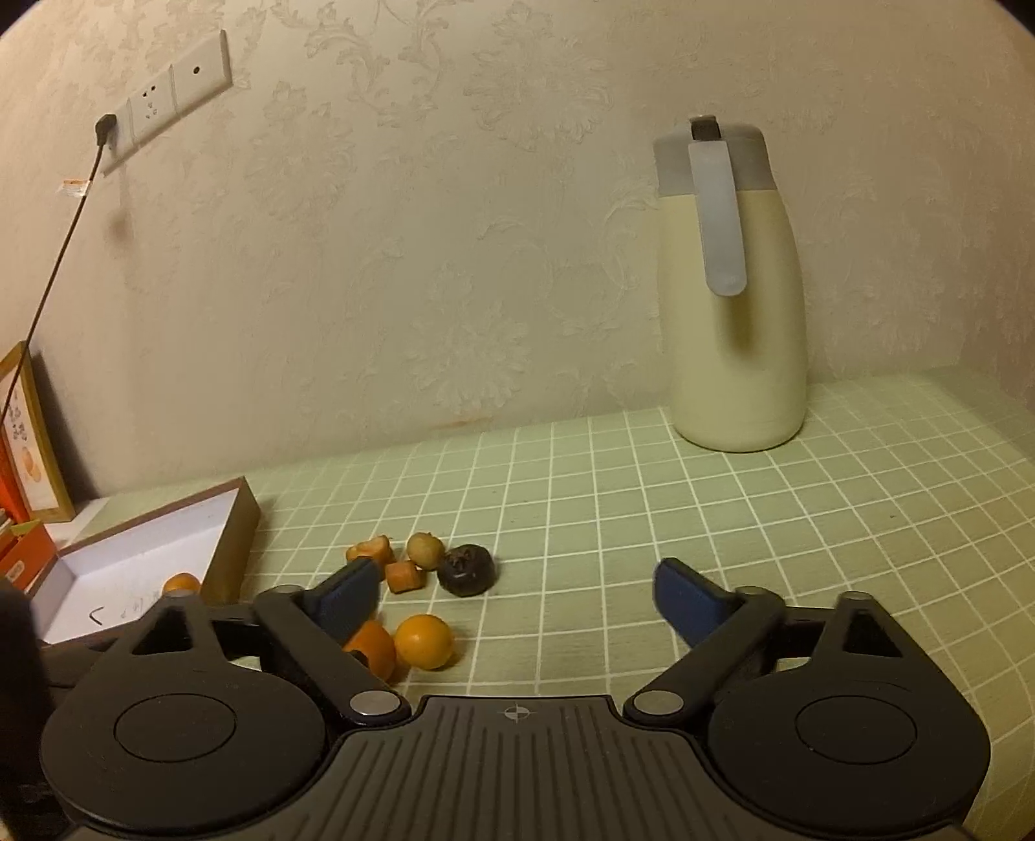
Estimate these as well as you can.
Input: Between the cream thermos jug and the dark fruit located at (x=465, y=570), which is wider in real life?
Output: The cream thermos jug
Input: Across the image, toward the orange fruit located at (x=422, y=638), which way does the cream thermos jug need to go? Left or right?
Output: Left
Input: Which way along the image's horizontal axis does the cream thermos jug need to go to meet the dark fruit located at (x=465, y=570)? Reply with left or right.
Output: Left
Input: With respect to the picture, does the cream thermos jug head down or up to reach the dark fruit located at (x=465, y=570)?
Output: Down
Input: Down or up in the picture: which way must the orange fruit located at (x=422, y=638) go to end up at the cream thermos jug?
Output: Up
